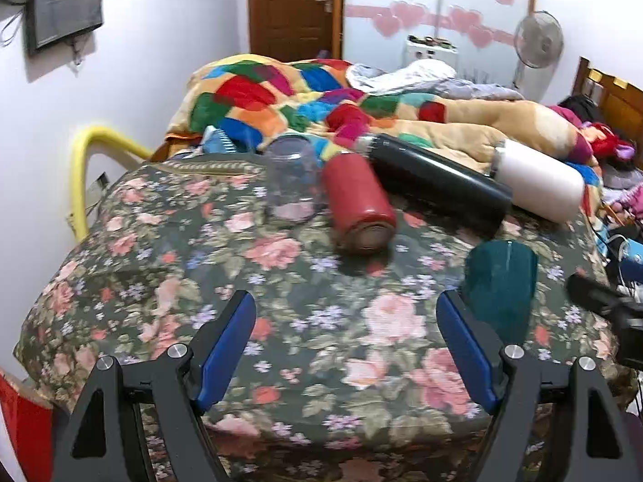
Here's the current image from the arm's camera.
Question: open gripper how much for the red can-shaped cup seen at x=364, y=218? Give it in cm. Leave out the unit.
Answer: 5.6

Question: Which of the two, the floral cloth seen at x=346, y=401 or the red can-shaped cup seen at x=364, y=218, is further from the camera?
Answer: red can-shaped cup

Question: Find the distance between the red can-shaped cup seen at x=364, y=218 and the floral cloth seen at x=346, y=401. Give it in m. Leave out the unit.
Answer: 0.155

